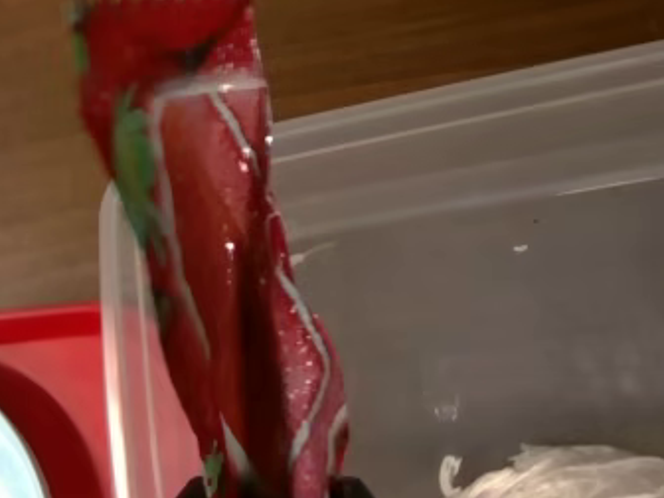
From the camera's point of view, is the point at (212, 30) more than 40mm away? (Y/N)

Y

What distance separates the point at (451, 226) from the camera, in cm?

27.7cm

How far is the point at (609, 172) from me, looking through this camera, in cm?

27.2cm

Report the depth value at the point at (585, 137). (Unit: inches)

10.1in

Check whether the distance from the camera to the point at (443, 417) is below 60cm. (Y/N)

Y

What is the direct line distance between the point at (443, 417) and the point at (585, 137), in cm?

12.3cm

